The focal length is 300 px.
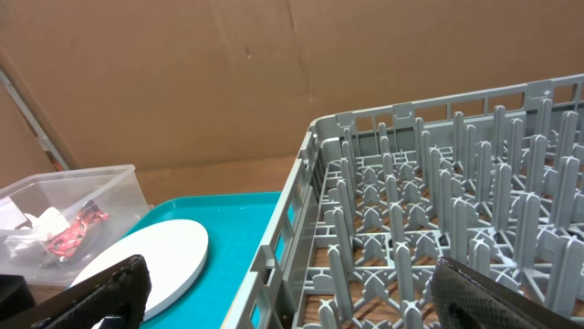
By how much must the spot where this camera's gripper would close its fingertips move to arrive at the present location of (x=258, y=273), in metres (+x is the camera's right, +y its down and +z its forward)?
(-0.023, 0.048, 0.126)

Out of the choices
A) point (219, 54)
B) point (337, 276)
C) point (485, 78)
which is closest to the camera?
point (337, 276)

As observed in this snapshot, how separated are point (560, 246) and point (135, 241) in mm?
494

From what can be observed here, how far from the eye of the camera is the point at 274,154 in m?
0.68

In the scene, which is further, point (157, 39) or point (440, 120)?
point (157, 39)

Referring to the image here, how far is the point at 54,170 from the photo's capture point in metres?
0.95

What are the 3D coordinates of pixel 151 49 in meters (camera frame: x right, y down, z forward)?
(-0.300, -0.245, 0.637)

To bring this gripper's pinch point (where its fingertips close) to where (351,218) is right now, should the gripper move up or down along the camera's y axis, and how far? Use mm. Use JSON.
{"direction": "down", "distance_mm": 29}

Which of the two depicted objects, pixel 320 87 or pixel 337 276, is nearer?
pixel 337 276

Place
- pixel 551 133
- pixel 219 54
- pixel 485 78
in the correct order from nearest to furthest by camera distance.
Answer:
pixel 551 133 < pixel 485 78 < pixel 219 54

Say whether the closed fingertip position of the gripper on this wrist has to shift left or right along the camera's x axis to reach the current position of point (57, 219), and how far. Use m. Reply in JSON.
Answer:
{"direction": "left", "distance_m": 0.311}

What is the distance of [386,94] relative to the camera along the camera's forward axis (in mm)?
554

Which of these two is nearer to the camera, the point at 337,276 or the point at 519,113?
the point at 337,276

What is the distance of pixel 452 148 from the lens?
1.557ft

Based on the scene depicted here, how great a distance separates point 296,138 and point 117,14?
46.1 centimetres

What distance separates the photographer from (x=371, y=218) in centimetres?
36.6

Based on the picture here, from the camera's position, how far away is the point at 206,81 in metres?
0.64

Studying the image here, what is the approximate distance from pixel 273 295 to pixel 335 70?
0.43m

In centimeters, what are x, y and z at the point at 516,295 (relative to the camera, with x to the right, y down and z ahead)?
(5.2, 3.0, 6.7)

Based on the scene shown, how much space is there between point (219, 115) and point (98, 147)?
1.386 ft

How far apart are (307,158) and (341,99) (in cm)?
22.0

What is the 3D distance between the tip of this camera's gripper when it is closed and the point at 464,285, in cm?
5.0

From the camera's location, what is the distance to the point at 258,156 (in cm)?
69.3

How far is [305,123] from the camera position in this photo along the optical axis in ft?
2.05

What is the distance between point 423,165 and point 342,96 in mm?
228

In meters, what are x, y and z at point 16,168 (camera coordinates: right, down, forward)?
(-0.807, 0.016, 0.868)

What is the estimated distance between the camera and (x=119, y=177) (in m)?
0.48
